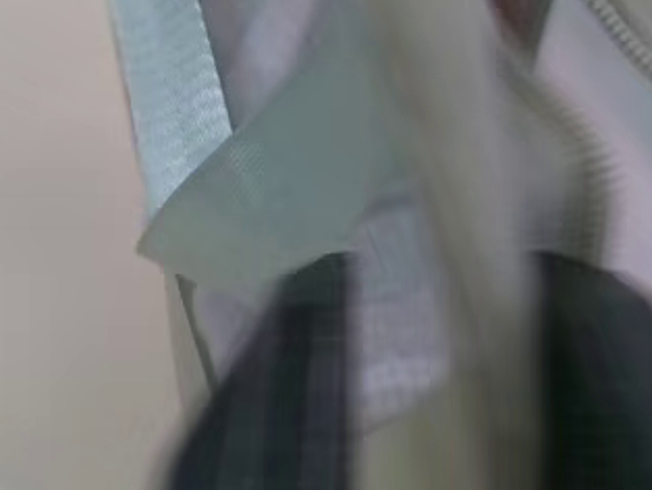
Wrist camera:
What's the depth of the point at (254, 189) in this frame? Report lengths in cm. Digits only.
15.0
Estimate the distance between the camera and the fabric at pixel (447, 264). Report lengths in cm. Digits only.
7.9
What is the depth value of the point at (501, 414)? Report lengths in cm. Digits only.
7.7
